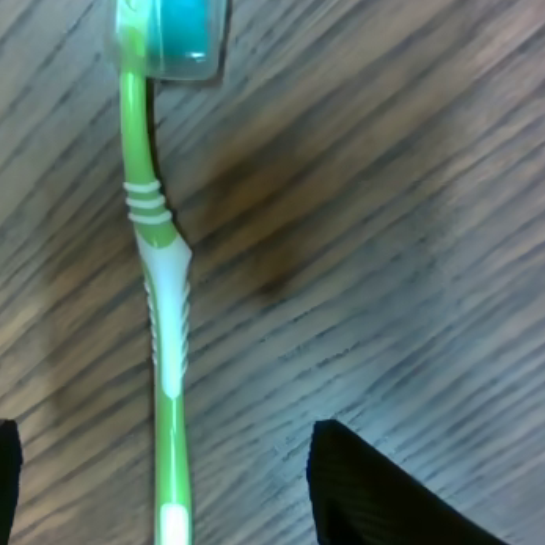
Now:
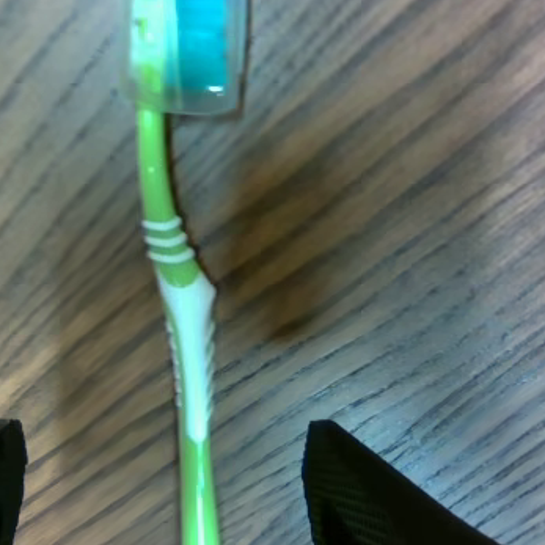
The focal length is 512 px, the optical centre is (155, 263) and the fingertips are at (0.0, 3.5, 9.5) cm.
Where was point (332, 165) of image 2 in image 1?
[305, 135]
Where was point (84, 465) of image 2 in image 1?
[63, 421]
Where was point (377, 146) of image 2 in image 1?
[348, 118]
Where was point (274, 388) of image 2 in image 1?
[245, 349]
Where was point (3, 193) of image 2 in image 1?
out of view
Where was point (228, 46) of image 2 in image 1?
[210, 14]
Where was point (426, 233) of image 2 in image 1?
[392, 202]
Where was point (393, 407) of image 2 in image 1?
[356, 367]
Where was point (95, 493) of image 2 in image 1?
[74, 448]
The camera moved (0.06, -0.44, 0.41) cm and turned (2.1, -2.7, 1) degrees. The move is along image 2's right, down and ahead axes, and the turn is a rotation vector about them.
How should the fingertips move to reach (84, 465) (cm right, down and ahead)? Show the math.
Same point in image 1: (63, 421)
Lens distortion: small
Without the rotation = (63, 421) rotated by (-2.1, 2.7, -1) degrees = (90, 442)
Disparity in y = 442 − 465 = -23 px
Pixels from centre = 442 − 263 = 179 px
Depth = (focal length × move down − pixels from centre × move ahead) ÷ disparity = (512 × (-0.44) − 179 × 0.41) ÷ (-23) = (-225.28 − 73.39) ÷ (-23) = -298.67 ÷ (-23) = 13.0 cm
Right of the camera = (x − centre x) × depth ÷ focal length = (84 − 155) × 13.0 ÷ 512 = -1.8 cm
Down from the camera = (y − centre y) × depth ÷ focal length = (465 − 263) × 13.0 ÷ 512 = 5.1 cm
From the fingertips = (right, down, depth) − fingertips = (-1.8, 5.1, 13.0) − (0.0, 3.5, 9.5) = (-1.8, 1.6, 3.5) cm
Would the fingertips close on that exact spot? no
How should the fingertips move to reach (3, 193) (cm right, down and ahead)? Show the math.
Same point in image 1: out of view, so can't triangulate
Estimated depth ≈ 12.1 cm
Right of the camera = (x − centre x) × depth ÷ focal length = (3 − 155) × 12.1 ÷ 512 = -3.6 cm
Down from the camera = (y − centre y) × depth ÷ focal length = (193 − 263) × 12.1 ÷ 512 = -1.7 cm
From the fingertips = (right, down, depth) − fingertips = (-3.6, -1.7, 12.1) − (0.0, 3.5, 9.5) = (-3.6, -5.2, 2.6) cm
Would the fingertips close on that exact spot? no
